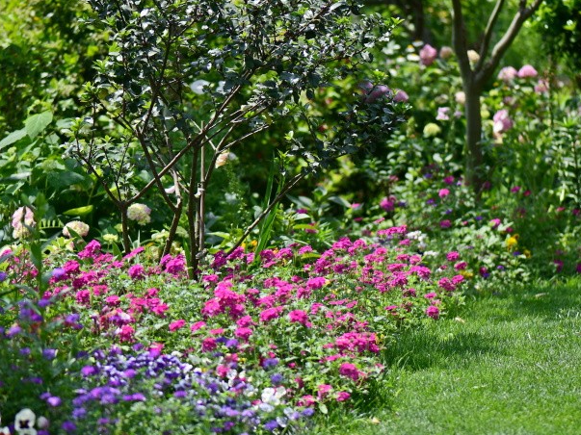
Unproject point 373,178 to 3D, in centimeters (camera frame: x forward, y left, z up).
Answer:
(1459, -59, 28)

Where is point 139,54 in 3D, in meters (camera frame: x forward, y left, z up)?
(9.45, 0.70, 0.76)

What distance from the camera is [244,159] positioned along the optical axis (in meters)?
14.5

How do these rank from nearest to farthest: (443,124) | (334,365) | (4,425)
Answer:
1. (4,425)
2. (334,365)
3. (443,124)

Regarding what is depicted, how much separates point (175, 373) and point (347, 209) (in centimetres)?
702

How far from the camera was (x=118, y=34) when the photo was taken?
30.7 feet

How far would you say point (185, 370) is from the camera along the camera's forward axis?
7.39 m

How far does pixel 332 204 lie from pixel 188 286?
19.5 feet

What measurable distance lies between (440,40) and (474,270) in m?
10.2

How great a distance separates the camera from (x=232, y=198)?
12383 millimetres

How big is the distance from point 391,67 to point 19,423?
1063cm

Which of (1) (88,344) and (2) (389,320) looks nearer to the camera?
(1) (88,344)

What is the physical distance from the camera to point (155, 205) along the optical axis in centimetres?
1280

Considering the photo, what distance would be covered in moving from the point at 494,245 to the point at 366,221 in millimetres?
1863

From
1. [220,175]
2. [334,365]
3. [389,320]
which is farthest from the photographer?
[220,175]

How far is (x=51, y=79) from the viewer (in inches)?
543

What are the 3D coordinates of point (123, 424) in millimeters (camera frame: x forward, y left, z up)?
(6593, 539, -671)

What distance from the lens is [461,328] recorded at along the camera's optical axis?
1009 centimetres

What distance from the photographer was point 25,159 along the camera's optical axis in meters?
11.0

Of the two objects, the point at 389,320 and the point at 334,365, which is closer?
the point at 334,365

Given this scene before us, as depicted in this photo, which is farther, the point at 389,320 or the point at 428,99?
the point at 428,99

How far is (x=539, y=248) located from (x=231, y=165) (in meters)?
2.10

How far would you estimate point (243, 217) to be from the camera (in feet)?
41.3
